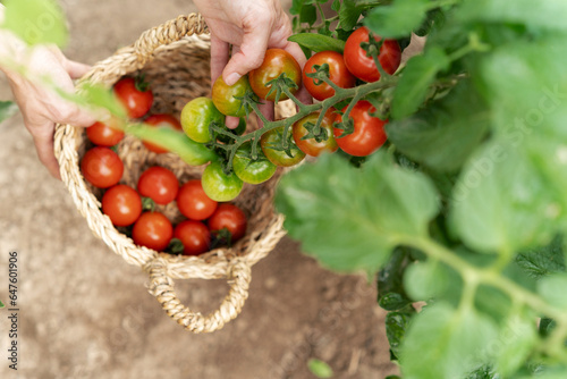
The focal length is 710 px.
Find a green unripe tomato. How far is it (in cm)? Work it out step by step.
Location: (200, 118)
Edge pixels: (194, 140), (206, 98)
Apparent size = √((206 - 194)² + (140 - 98)²) = 44 px
Real size ≈ 3.6 cm
Distance = focal length · real size / apparent size = 710 · 3.6 / 44 = 58.1 cm
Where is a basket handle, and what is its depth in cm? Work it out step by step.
Location: (196, 318)
Edge pixels: (150, 292), (245, 299)
Apparent size = √((245 - 150)² + (299 - 292)²) = 95 px
Real size ≈ 8.5 cm
Distance = focal length · real size / apparent size = 710 · 8.5 / 95 = 63.5 cm
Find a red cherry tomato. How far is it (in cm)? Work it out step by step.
Location: (367, 62)
Edge pixels: (345, 50), (399, 62)
Apparent size = √((399 - 345)² + (62 - 50)²) = 55 px
Real size ≈ 3.7 cm
Distance = focal length · real size / apparent size = 710 · 3.7 / 55 = 47.8 cm
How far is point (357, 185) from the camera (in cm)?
31.8
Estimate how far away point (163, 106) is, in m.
0.776
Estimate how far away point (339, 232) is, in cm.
31.8
